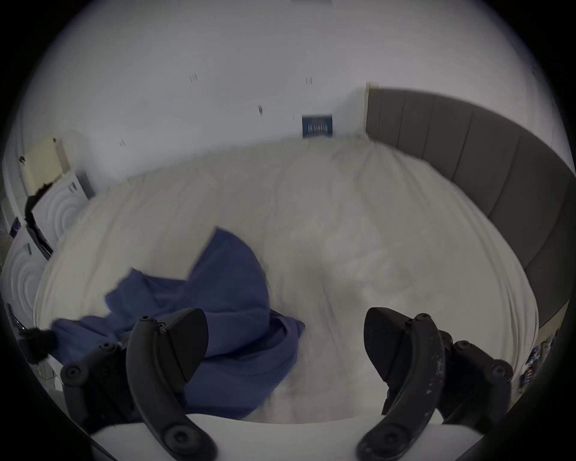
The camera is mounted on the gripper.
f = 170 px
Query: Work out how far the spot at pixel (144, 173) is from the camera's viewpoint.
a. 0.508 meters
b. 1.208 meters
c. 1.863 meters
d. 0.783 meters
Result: d.
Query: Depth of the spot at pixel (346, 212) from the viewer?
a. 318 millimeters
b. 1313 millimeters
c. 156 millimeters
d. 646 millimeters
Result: a.
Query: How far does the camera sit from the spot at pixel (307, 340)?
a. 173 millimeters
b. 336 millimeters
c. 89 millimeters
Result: a.
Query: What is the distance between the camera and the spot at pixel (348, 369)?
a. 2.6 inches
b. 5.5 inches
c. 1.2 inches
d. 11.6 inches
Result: b.
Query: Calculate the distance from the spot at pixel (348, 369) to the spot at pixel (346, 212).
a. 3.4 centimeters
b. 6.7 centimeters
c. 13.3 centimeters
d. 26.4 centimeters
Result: d.
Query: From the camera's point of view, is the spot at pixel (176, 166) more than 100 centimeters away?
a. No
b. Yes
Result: a.
